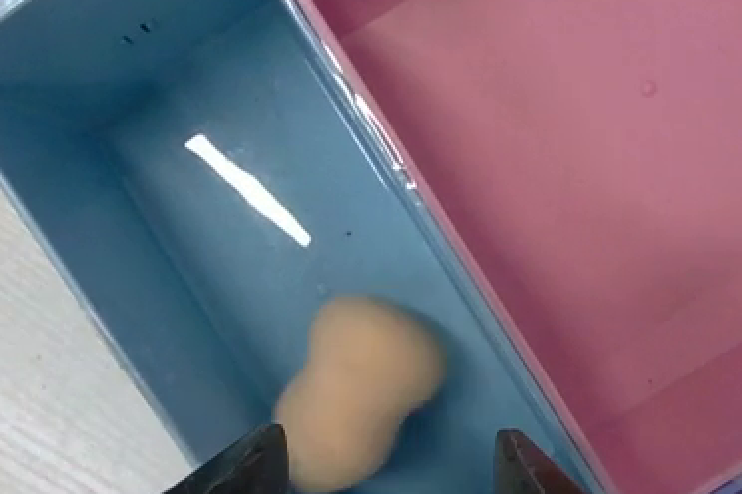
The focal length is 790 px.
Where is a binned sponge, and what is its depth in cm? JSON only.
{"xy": [362, 397], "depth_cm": 20.1}
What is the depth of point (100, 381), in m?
0.242
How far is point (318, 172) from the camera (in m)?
0.230
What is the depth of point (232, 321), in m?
0.235
